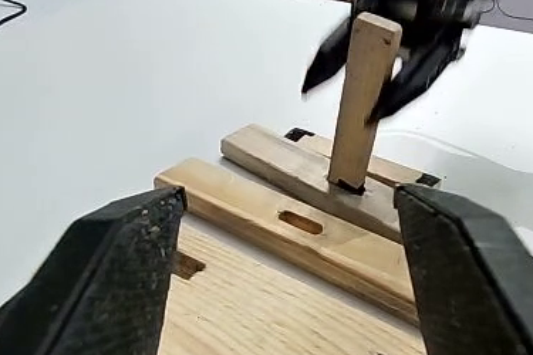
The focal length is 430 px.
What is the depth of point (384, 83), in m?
0.249
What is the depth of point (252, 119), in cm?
39.6
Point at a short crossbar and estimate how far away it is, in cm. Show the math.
Position in the image: (363, 100)
Endpoints: (338, 185), (380, 17)
Apparent span = √((380 - 338)² + (185 - 17)²) = 173 px
Physical span ≈ 11.2 cm
Distance = focal length × physical span / apparent span = 430 × 11.2 / 173 = 27.8 cm
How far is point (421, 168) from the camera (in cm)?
34.3
